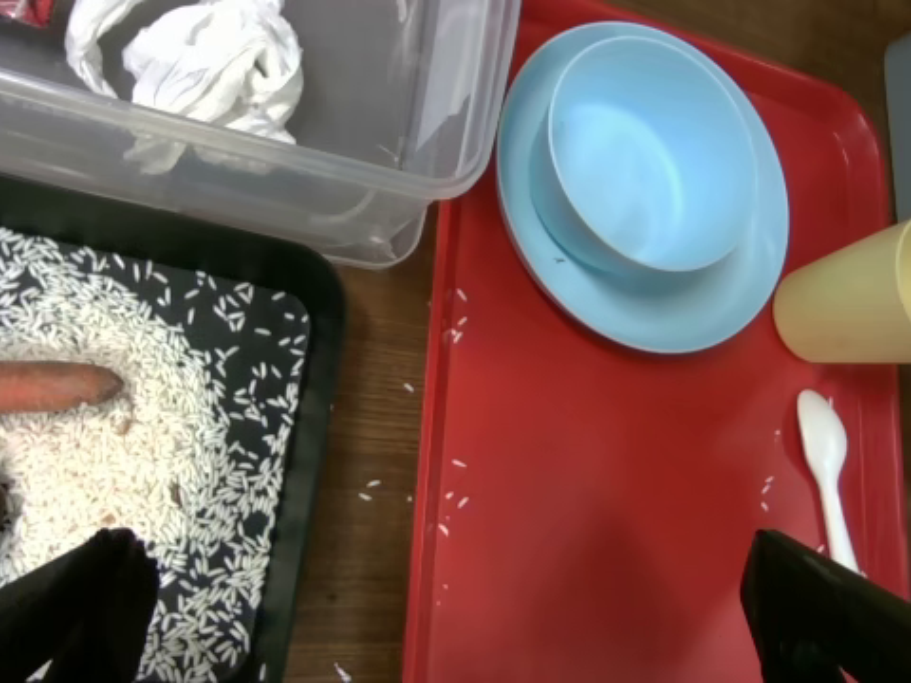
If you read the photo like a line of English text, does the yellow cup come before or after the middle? after
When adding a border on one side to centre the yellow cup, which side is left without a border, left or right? left
